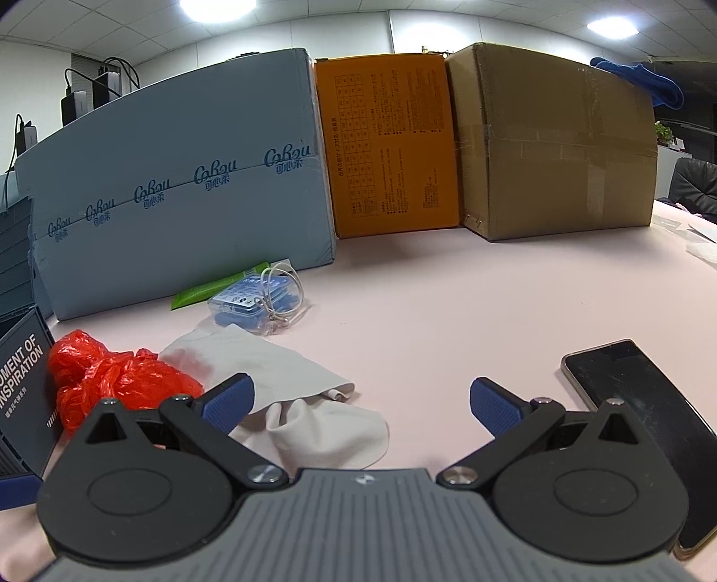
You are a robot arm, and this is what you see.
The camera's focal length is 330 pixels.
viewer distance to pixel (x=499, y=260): 37.3 cm
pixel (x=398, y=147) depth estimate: 46.3 cm
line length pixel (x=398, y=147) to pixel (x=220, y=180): 26.2 cm
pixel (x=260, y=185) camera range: 36.0 cm
